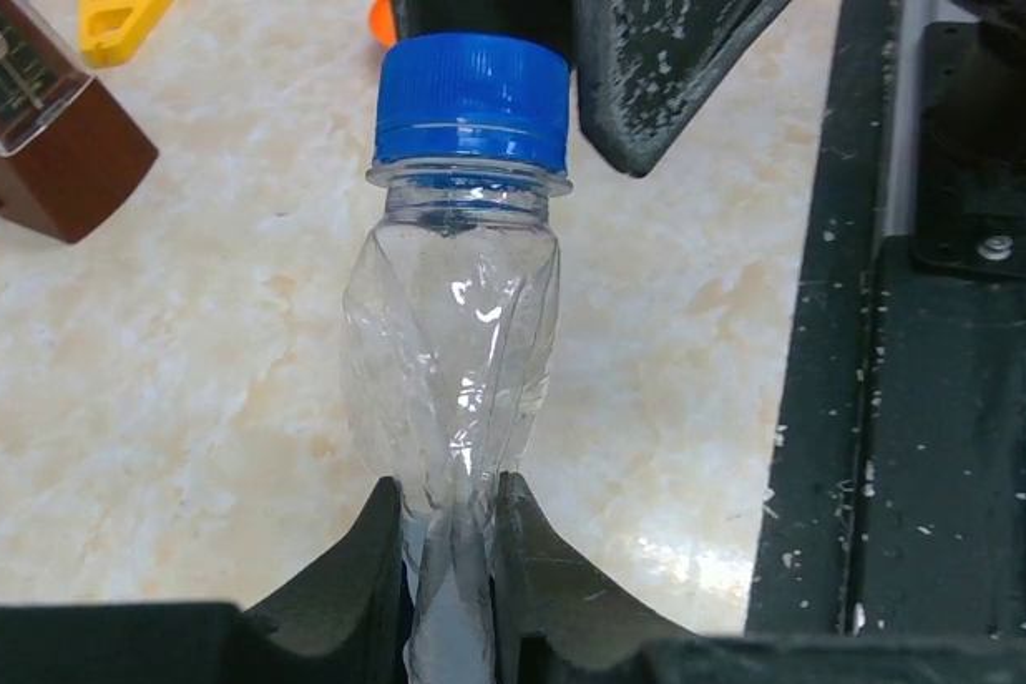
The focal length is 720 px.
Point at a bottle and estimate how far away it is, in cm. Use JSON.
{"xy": [455, 278], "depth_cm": 10.8}
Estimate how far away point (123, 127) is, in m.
0.463
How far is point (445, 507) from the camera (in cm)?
11.5
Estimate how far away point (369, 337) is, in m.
0.118
